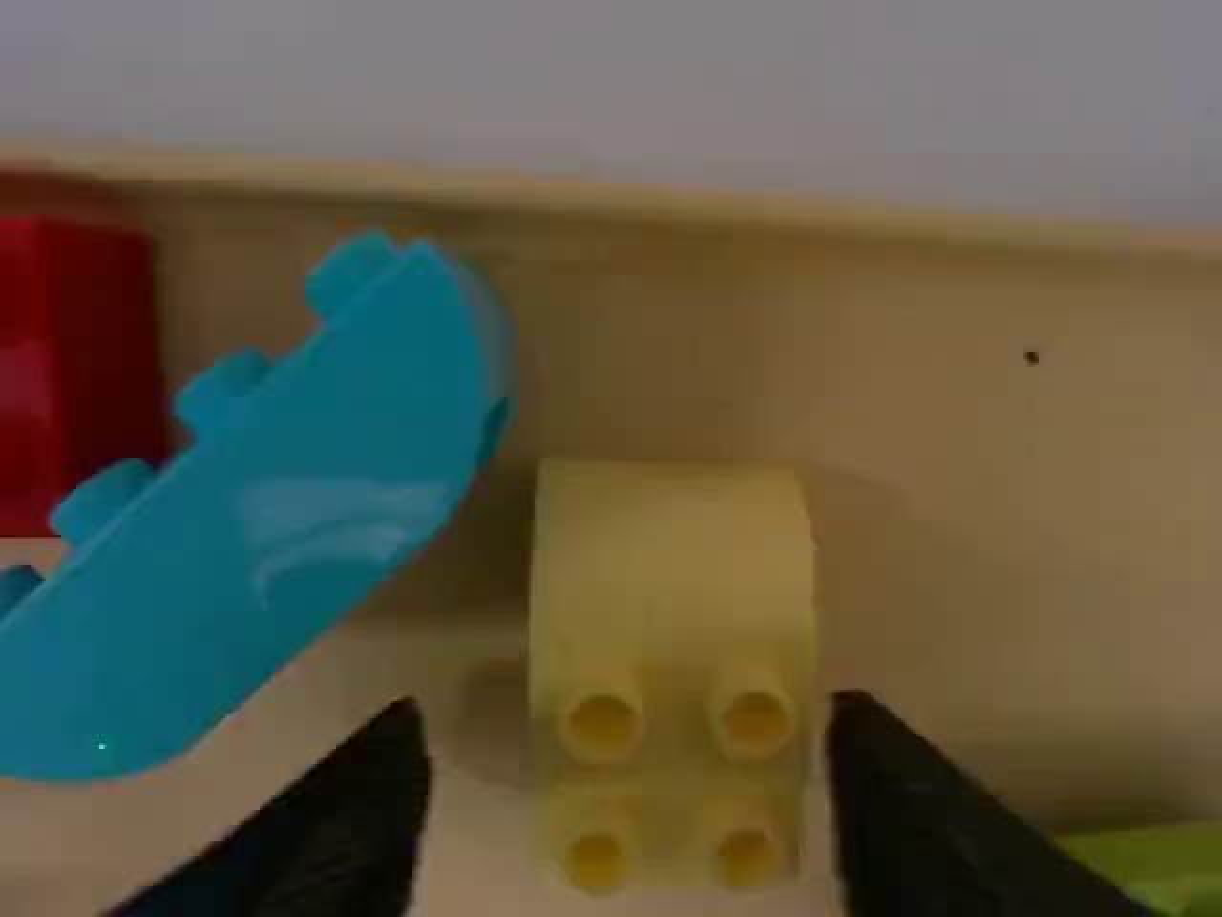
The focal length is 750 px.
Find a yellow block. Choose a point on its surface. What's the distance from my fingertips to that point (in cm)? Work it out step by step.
Where the fingertips would meet: at (631, 736), depth ≈ 9.5 cm
Yellow block: at (673, 575), depth ≈ 8.1 cm
Forward = object depth − fingertip depth = 8.1 − 9.5 = -1.4 cm
Right of the fingertips ≈ 0.4 cm
Down from the fingertips ≈ -2.2 cm
Straight-line distance = √(forward² + right² + down²) = √((-1.4)² + 0.4² + (-2.2)²) = 2.6 cm
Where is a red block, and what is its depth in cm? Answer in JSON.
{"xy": [77, 365], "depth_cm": 7.6}
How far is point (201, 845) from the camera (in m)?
0.106
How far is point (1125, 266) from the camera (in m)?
0.098
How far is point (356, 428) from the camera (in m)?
0.064
